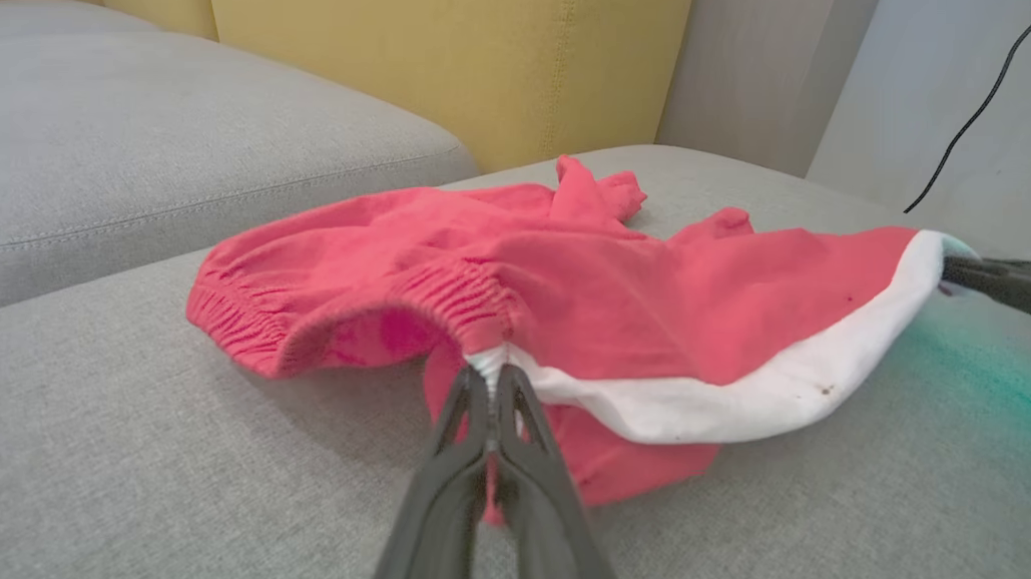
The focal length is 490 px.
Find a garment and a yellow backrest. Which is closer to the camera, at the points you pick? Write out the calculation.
Garment: pixel (331, 275), depth ≈ 18.3 cm
Yellow backrest: pixel (522, 47), depth ≈ 60.3 cm
Comparison: 18.3 < 60.3
Closer: garment
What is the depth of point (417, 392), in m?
0.183
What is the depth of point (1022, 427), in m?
0.214
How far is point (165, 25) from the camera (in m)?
1.399
